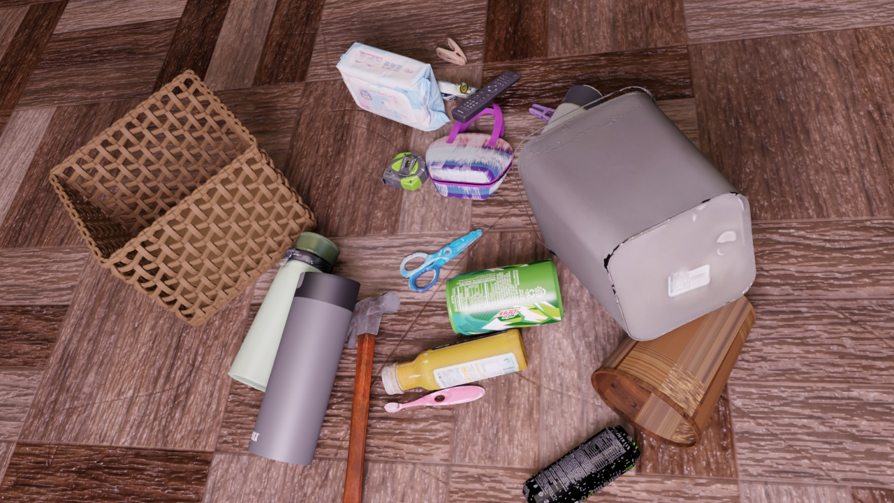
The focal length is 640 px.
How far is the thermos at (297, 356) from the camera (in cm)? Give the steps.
Edges: (331, 274), (277, 461)
Physical size across the line of sight ≈ 25.5 cm
Size in pixels = sqrt((331 - 277)^2 + (461 - 274)^2) = 195 px
Depth = focal length * physical size / size in pixels = 640 * 25.5 / 195 = 83.7 cm
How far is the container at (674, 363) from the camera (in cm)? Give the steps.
Edges: (741, 296), (673, 445)
Physical size across the line of sight ≈ 19.0 cm
Size in pixels = sqrt((741 - 673)^2 + (445 - 296)^2) = 164 px
Depth = focal length * physical size / size in pixels = 640 * 19.0 / 164 = 74.1 cm
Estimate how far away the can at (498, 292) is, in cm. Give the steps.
Edges: (446, 307), (560, 289)
Physical size across the line of sight ≈ 15.1 cm
Size in pixels = sqrt((560 - 446)^2 + (307 - 289)^2) = 115 px
Depth = focal length * physical size / size in pixels = 640 * 15.1 / 115 = 84.0 cm
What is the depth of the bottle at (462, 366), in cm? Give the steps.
Edges: (383, 382), (524, 347)
Physical size across the line of sight ≈ 18.9 cm
Size in pixels = sqrt((524 - 383)^2 + (382 - 347)^2) = 145 px
Depth = focal length * physical size / size in pixels = 640 * 18.9 / 145 = 83.4 cm
